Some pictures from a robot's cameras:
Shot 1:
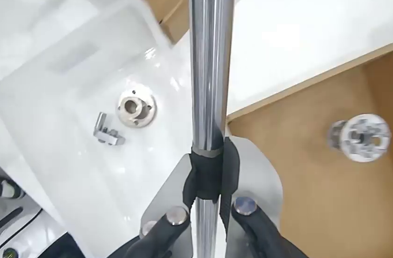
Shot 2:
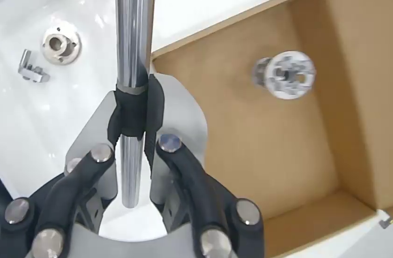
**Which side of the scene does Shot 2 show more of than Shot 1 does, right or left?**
right

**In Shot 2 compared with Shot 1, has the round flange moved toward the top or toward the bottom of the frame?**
toward the top

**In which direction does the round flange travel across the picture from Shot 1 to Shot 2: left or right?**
left

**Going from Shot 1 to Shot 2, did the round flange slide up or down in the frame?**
up

